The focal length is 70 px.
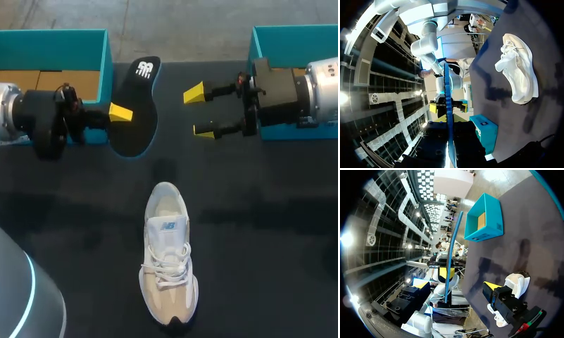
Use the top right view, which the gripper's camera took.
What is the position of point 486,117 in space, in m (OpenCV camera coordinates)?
(0.331, 0.300, 0.589)

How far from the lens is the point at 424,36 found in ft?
1.302

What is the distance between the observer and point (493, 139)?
0.376m

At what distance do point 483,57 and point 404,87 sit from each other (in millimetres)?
4648

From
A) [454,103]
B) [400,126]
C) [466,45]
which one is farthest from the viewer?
[400,126]

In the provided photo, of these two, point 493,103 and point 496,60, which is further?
point 493,103

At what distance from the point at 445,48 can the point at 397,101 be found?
361.1 cm

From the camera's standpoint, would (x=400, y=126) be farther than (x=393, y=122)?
Yes

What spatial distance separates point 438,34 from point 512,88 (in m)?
2.828

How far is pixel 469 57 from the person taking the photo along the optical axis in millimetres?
2277

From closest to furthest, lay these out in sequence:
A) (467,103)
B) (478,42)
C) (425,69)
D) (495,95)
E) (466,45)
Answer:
1. (495,95)
2. (425,69)
3. (467,103)
4. (478,42)
5. (466,45)

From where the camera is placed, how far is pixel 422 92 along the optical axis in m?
5.830

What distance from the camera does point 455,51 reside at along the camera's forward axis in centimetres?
228.5

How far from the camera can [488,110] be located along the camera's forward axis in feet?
1.865

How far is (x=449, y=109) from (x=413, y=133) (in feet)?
19.078

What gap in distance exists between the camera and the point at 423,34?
0.413 m

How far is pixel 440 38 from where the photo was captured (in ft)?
5.210

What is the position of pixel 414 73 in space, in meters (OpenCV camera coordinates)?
(-2.743, -0.900, 5.019)

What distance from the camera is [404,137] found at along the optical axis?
3.013 meters

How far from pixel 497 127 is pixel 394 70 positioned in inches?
179.74

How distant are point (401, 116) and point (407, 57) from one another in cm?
377.6

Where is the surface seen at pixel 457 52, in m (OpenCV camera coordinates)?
(0.201, -1.125, 2.289)

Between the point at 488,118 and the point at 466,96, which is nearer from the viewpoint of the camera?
the point at 488,118
